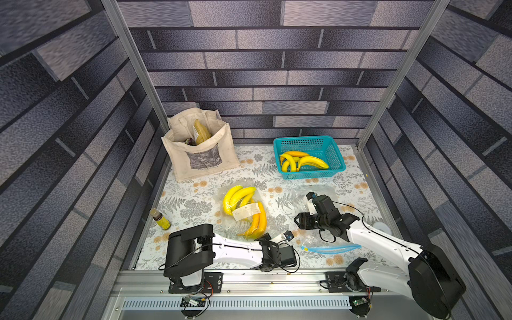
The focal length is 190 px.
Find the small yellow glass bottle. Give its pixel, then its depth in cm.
(163, 222), 84.0 cm
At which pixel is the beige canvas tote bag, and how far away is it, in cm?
(218, 153), 98.8 cm
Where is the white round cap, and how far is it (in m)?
(381, 226), 0.843 m
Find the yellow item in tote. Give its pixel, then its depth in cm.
(204, 133), 95.7 cm
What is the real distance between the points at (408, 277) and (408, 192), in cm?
50.6
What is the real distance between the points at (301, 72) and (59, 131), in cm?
91.8
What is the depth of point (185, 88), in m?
0.977
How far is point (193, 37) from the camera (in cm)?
80.5
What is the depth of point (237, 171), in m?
1.102
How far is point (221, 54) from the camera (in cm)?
85.6
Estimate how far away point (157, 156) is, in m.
1.058
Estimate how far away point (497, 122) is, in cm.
54.1
